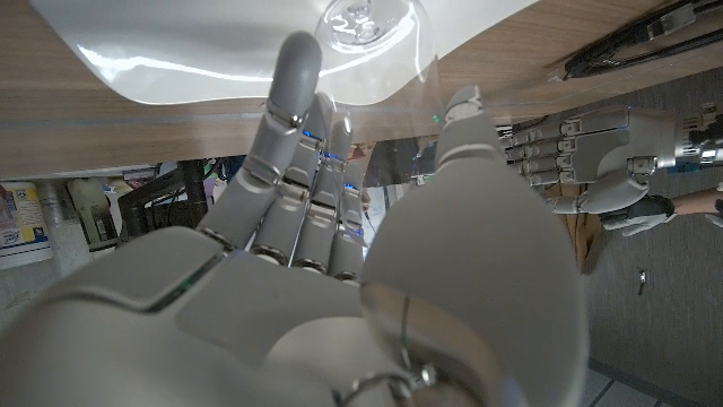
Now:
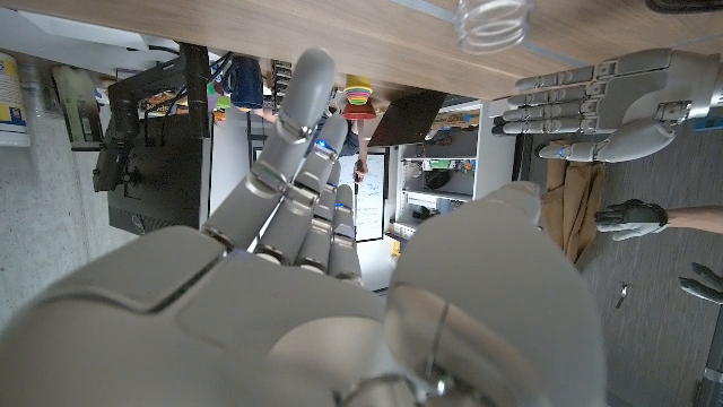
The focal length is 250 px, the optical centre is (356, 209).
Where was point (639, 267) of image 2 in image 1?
[652, 250]
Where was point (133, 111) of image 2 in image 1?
[142, 216]
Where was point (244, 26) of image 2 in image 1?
[230, 146]
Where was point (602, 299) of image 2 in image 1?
[622, 287]
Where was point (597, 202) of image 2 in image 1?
hidden
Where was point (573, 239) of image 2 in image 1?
[579, 232]
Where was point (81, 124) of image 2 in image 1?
[96, 227]
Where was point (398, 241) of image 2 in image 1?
hidden
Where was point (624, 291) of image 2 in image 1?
[642, 276]
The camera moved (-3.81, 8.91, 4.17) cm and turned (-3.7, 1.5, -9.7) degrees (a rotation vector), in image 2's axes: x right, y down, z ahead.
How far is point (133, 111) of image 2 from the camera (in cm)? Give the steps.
Same point in image 1: (142, 216)
Lens distortion: small, but non-square pixels can throw off triangulation
Estimated depth ≈ 58.4 cm
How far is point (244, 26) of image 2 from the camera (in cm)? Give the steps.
Same point in image 1: (230, 146)
Lens distortion: small, but non-square pixels can throw off triangulation
Estimated depth ≈ 37.2 cm
